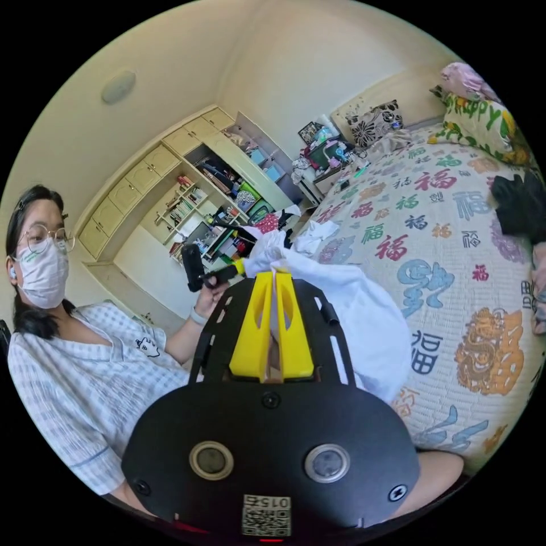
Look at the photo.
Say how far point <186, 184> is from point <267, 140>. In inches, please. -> 68.9in.
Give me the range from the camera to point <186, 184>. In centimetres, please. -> 253.6cm.
